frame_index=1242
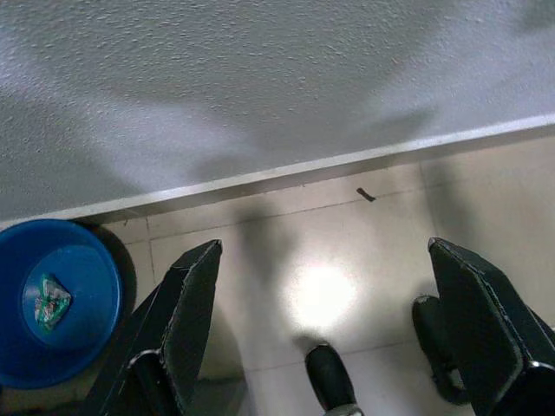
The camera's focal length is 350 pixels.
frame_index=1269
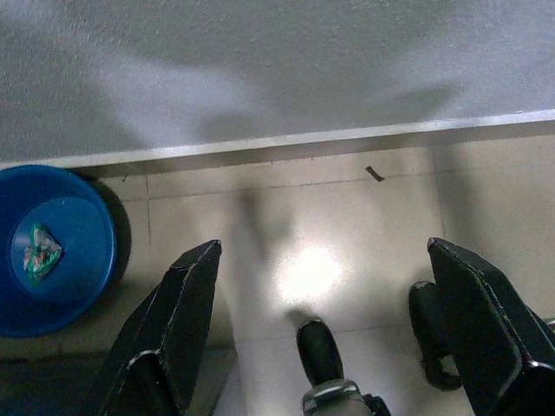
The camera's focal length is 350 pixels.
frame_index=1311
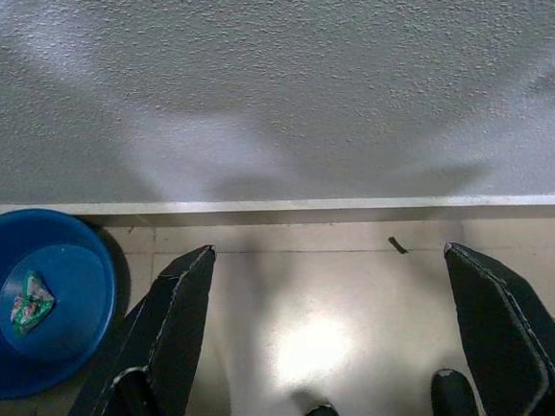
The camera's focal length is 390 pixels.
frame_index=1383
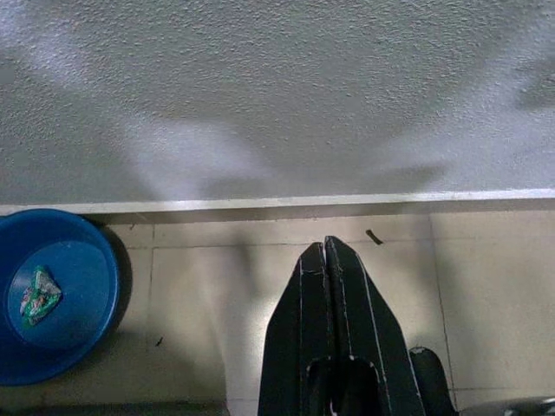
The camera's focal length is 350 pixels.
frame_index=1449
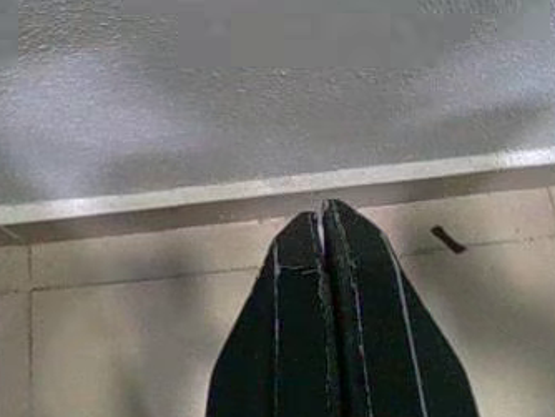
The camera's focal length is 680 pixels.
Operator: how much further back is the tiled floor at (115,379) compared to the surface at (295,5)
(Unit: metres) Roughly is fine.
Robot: 0.39
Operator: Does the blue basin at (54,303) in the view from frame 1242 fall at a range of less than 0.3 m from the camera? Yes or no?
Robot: No
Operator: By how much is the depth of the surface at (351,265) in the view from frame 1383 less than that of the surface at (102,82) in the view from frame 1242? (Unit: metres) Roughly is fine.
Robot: 0.20
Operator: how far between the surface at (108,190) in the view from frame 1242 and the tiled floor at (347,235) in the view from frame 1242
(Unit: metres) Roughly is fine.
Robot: 0.45
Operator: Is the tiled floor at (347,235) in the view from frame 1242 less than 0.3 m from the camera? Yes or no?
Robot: No
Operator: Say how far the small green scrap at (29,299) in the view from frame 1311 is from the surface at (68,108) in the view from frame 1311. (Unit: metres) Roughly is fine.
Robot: 0.47
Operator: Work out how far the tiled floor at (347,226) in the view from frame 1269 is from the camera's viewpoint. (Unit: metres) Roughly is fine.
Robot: 0.70
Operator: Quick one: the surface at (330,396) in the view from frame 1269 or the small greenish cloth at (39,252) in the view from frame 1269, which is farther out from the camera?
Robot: small greenish cloth at (39,252) in the view from frame 1269
